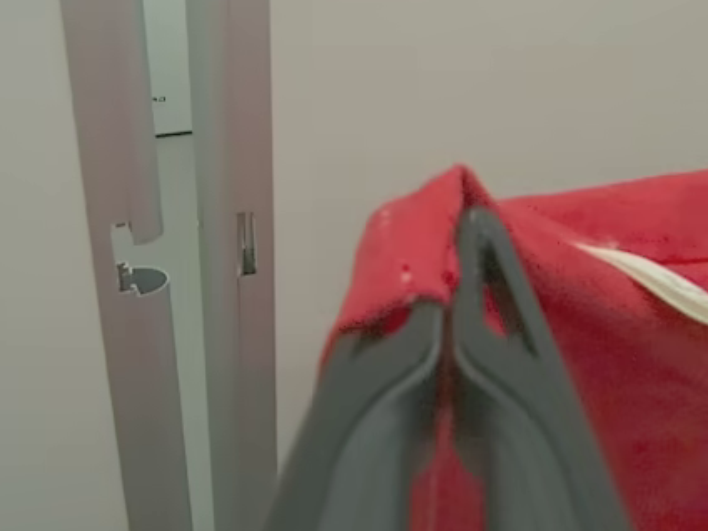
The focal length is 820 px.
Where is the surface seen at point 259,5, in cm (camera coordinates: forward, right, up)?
(35.4, -4.1, 11.5)

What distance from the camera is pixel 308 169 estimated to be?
39.3cm

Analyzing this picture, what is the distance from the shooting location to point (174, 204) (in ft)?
1.25

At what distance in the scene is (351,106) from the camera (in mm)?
385

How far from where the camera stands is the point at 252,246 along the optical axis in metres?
0.40

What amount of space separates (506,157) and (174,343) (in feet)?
0.63

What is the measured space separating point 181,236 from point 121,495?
0.14 meters

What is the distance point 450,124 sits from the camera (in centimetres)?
40.5

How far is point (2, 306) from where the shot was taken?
0.37 meters

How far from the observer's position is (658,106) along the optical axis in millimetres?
437

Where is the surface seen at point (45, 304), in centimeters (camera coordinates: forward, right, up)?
(37.9, -13.7, -1.6)

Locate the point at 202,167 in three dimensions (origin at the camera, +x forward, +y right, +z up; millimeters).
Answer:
(378, -68, 46)

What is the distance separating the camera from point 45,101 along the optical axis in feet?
1.12

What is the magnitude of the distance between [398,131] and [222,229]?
0.10 m

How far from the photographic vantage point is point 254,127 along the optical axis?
1.238 feet

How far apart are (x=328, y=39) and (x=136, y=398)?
197 mm
